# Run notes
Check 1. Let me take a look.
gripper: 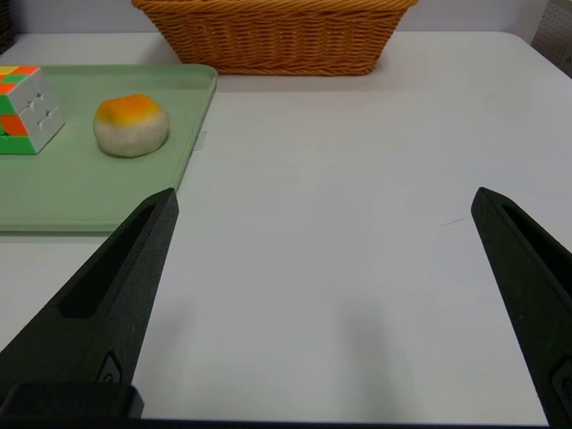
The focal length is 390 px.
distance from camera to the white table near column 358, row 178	31.0 centimetres
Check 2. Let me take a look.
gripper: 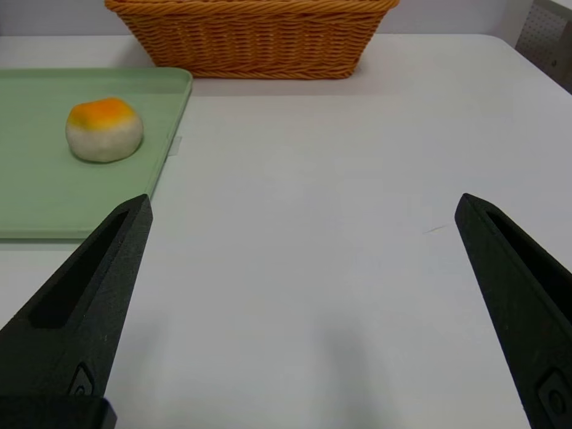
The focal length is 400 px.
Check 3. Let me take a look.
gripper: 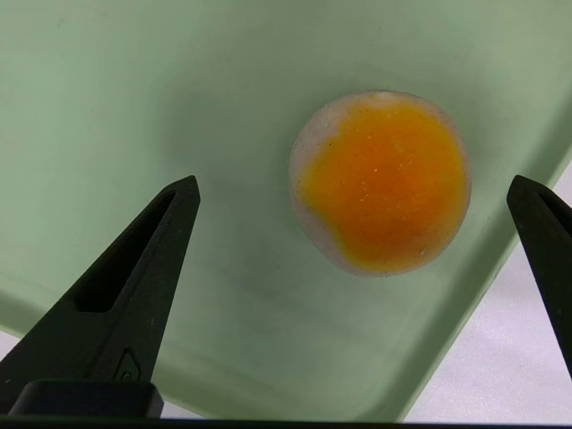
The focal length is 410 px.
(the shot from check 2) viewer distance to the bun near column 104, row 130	31.4 centimetres
